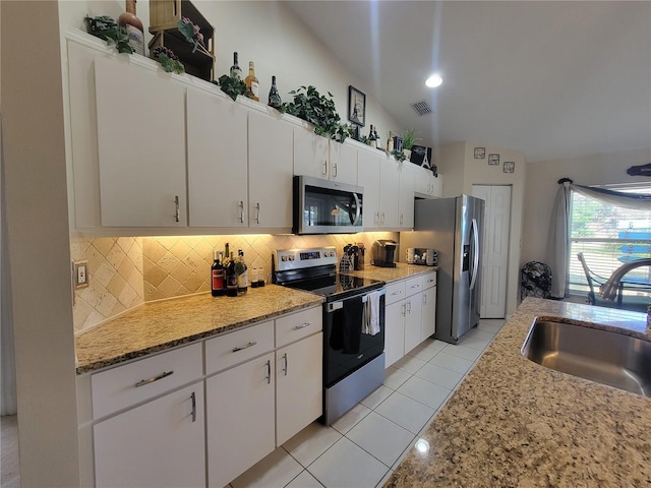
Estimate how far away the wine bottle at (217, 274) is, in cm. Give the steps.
Opposite edges: (217, 251), (218, 296)
Real span ≈ 30.9 cm
Span in the image = √((218 - 217)² + (296 - 251)²) = 45 px
Focal length ≈ 260 px
Depth = focal length · real span / span in the image = 260 · 30.9 / 45 = 178.5 cm
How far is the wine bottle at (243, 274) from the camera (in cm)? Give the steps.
Opposite edges: (241, 249), (241, 293)
Real span ≈ 30.9 cm
Span in the image = 293 - 249 = 44 px
Depth = focal length · real span / span in the image = 260 · 30.9 / 44 = 182.6 cm
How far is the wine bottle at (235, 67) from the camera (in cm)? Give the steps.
Opposite edges: (235, 51), (235, 78)
Real span ≈ 17.9 cm
Span in the image = 78 - 51 = 27 px
Depth = focal length · real span / span in the image = 260 · 17.9 / 27 = 172.4 cm
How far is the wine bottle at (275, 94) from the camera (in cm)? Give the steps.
Opposite edges: (275, 76), (273, 108)
Real span ≈ 23.1 cm
Span in the image = √((275 - 273)² + (108 - 76)²) = 32 px
Depth = focal length · real span / span in the image = 260 · 23.1 / 32 = 187.7 cm
